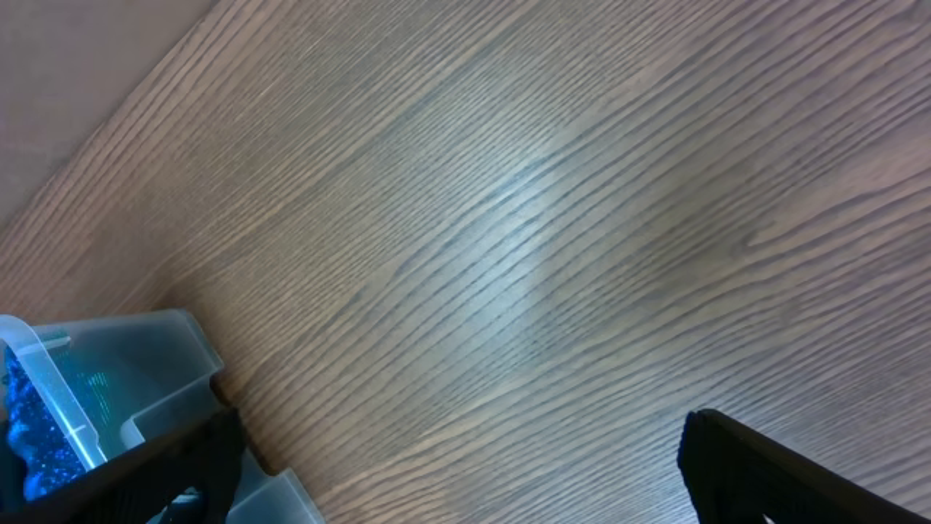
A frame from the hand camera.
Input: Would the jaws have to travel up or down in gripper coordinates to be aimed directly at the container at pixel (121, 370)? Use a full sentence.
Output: For pointing at the container at pixel (121, 370), the required vertical shift in the gripper frame is down.
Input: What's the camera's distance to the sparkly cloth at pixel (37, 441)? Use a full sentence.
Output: The distance from the camera to the sparkly cloth is 30.3 cm.
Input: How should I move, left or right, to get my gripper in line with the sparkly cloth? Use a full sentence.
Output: Compared with the jaws, the sparkly cloth is off to the left.
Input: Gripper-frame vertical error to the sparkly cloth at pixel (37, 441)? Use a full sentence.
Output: The TCP, moving up or down in the gripper's own frame to center on the sparkly cloth at pixel (37, 441), needs to go 16.2 cm down.
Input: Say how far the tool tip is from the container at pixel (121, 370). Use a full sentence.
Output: The container is located 34.0 cm from the end effector's fingertips.
